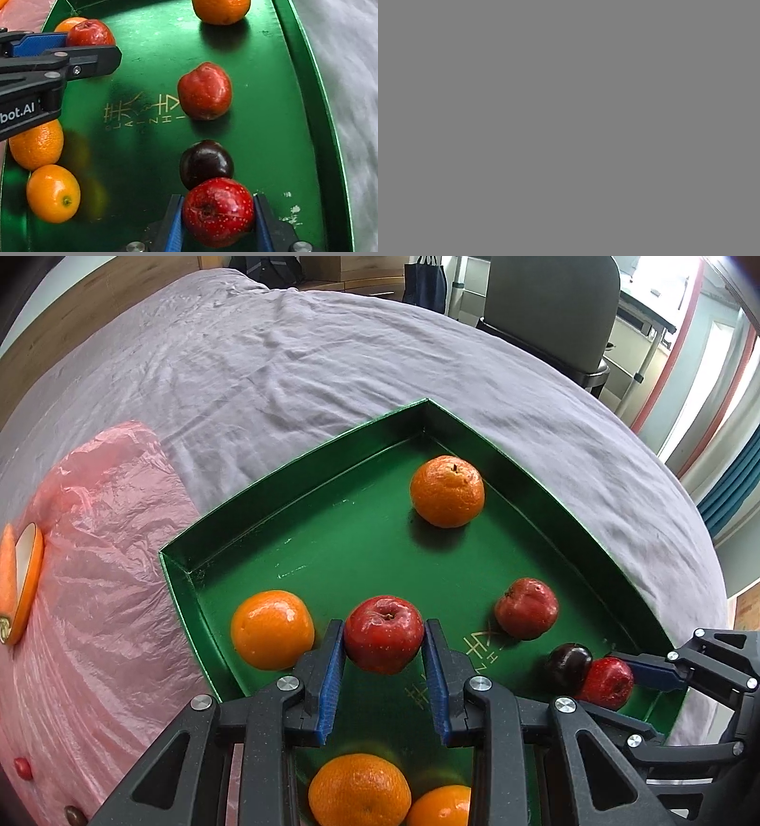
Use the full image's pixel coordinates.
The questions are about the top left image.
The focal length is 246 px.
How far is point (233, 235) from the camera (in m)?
0.10
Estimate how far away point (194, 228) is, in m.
0.10
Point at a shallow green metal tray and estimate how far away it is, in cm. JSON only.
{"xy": [309, 78], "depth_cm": 13.4}
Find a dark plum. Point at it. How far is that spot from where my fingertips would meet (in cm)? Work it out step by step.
Where the fingertips would meet: at (220, 205), depth: about 12.9 cm
Dark plum: at (206, 163), depth: about 12.1 cm
Ahead = object depth - fingertip depth = 12.1 - 12.9 = -0.8 cm
Right of the fingertips: about -0.7 cm
Down from the fingertips: about -2.3 cm
Straight-line distance = sqrt(ahead^2 + right^2 + down^2) = sqrt((-0.8)^2 + (-0.7)^2 + (-2.3)^2) = 2.5 cm
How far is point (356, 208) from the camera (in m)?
0.12
